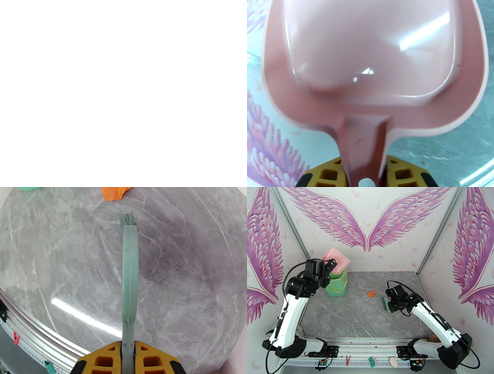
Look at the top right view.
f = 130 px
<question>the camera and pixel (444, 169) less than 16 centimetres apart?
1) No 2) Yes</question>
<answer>1</answer>
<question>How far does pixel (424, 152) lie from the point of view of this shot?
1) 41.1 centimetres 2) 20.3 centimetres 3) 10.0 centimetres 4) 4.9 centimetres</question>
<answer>1</answer>
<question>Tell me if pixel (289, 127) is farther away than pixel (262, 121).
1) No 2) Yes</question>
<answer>2</answer>
